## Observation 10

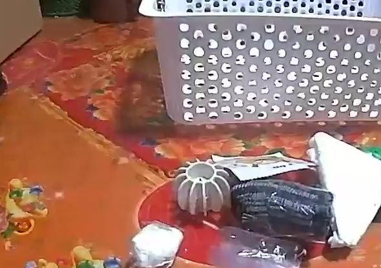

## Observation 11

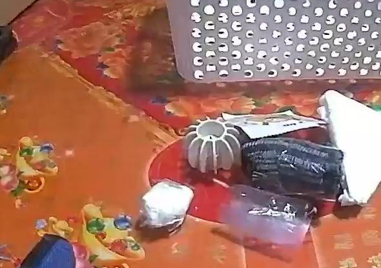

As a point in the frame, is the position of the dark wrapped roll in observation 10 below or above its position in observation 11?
below
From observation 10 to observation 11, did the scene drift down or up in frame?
up
